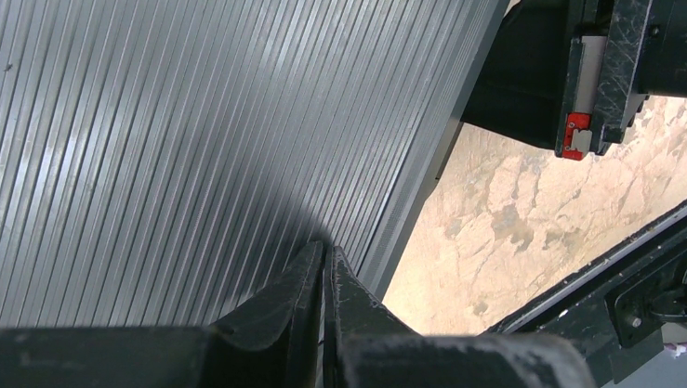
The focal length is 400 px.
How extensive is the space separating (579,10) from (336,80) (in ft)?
0.306

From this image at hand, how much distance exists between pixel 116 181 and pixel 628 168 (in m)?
0.374

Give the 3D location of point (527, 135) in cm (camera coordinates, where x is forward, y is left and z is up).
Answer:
(18.4, -8.5, 2.7)

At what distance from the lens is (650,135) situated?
32.9 cm

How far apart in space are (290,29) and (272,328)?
9.2 cm

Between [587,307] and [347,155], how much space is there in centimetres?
33.2

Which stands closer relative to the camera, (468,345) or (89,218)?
(468,345)

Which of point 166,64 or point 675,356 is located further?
point 675,356

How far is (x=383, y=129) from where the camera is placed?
14.6 cm

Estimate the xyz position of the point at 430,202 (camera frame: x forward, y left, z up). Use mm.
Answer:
(281, -61, -6)

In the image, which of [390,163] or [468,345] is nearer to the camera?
[468,345]

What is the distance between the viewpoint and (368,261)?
159 mm

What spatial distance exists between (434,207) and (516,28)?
0.137m

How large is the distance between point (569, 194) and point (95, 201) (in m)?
0.324

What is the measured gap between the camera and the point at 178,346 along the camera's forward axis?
0.106ft

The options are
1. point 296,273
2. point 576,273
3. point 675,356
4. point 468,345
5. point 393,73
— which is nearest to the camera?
point 468,345

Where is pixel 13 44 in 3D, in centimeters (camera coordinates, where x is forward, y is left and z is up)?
(10.6, 8.9, 4.0)

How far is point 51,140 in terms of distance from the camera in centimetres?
11.5

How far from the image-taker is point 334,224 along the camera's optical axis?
5.92 inches

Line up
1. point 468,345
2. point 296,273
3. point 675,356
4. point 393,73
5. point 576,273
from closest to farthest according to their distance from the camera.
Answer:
point 468,345 < point 296,273 < point 393,73 < point 576,273 < point 675,356

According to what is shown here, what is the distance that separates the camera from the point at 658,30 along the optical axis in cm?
13.7

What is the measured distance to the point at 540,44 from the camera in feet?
0.549

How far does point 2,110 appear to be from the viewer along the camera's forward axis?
0.360ft
